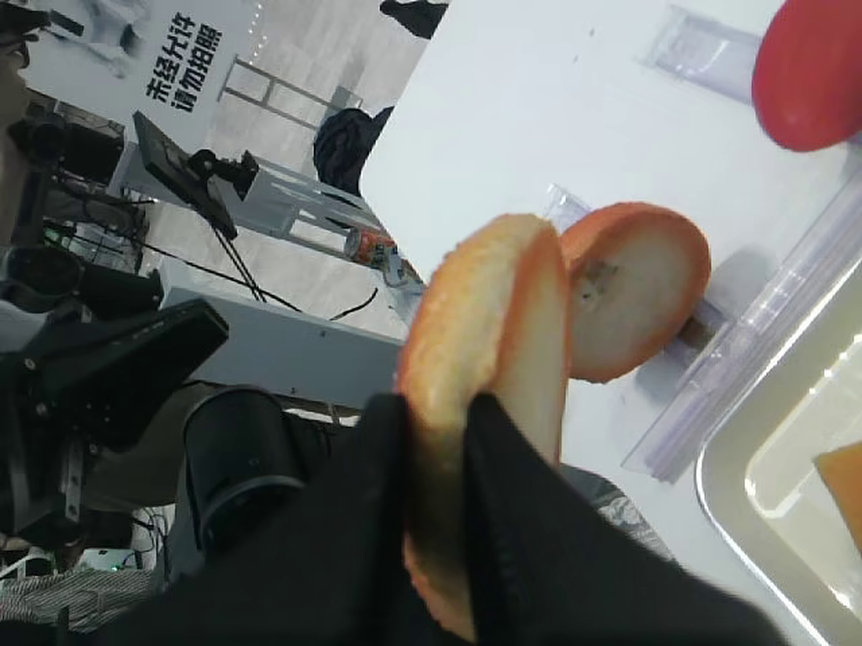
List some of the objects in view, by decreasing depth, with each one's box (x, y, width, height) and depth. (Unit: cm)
- white sign: [23, 0, 230, 149]; 239.6 cm
- black backpack: [314, 108, 78, 88]; 134.9 cm
- orange can: [345, 229, 52, 40]; 119.1 cm
- black monitor: [133, 112, 105, 128]; 104.2 cm
- clear plastic holder: [544, 184, 47, 50]; 43.9 cm
- clear plastic holder: [646, 7, 116, 97]; 38.2 cm
- clear plastic holder: [624, 171, 238, 311]; 30.8 cm
- orange bread slice: [560, 203, 151, 179]; 30.3 cm
- beige plastic tray: [696, 268, 166, 377]; 29.7 cm
- red oval object: [753, 0, 109, 152]; 26.5 cm
- orange bread slice: [397, 215, 175, 426]; 11.7 cm

